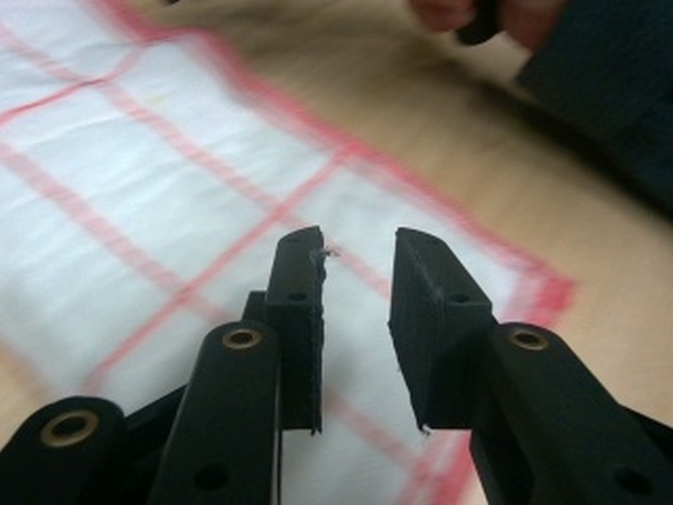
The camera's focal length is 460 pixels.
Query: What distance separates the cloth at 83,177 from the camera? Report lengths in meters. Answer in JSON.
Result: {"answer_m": 0.155}
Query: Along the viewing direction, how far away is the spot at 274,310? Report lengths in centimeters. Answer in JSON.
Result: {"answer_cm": 7.3}
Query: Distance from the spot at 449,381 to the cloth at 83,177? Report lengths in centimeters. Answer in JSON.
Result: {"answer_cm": 14.1}
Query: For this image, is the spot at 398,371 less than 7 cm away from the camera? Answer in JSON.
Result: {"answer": false}
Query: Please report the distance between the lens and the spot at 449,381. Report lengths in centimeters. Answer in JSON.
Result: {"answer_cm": 8.0}
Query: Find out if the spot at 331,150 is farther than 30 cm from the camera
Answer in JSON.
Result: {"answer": false}
